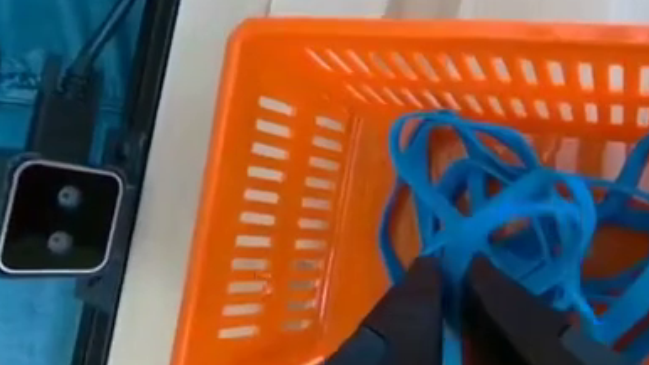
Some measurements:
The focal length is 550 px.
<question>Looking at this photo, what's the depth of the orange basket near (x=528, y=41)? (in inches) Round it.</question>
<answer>Its depth is about 5 in.</answer>
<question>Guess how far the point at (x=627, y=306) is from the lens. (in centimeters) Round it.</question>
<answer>Around 12 cm.</answer>
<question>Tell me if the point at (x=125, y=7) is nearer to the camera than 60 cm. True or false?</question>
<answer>True</answer>
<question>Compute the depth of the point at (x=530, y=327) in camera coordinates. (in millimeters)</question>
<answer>The camera is 69 mm from the point at (x=530, y=327).</answer>
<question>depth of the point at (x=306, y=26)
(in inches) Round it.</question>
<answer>Estimated at 6 in.</answer>
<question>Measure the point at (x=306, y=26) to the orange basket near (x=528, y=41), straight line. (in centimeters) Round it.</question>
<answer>It comes to 6 cm.</answer>
